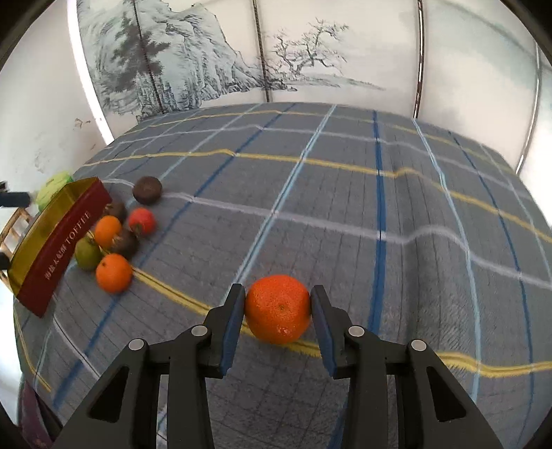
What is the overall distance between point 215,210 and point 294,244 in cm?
9.6

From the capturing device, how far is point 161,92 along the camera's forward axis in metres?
0.705

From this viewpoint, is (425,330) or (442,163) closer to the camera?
(425,330)

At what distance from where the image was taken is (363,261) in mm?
163

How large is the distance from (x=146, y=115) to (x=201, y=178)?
87.7 cm

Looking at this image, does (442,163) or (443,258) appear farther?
(442,163)

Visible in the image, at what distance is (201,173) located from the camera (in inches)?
11.35

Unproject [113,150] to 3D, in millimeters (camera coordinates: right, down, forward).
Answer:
(-520, -244, 513)

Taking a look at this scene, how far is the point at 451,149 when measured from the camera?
305 mm

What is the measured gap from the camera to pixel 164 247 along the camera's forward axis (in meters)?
0.195

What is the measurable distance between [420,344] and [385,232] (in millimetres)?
133

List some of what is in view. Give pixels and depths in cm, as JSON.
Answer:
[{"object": "plaid cloth", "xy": [415, 214], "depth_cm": 17.8}, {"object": "orange", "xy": [277, 307], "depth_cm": 10.6}]

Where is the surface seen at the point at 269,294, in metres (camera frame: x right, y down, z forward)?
(-0.003, 0.037, 0.111)

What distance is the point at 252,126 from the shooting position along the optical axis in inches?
15.89

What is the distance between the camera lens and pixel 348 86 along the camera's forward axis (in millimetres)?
532

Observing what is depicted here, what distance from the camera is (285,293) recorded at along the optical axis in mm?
112

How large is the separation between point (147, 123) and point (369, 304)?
0.907 m

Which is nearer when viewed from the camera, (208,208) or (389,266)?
(389,266)
